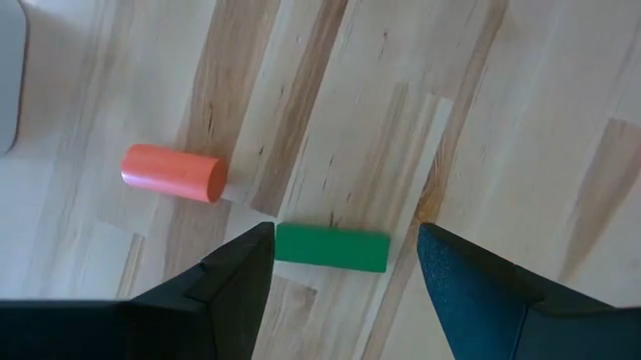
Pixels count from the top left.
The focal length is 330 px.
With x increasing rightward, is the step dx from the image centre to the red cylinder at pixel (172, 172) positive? No.
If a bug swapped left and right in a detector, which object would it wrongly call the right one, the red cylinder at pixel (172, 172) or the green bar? The red cylinder.
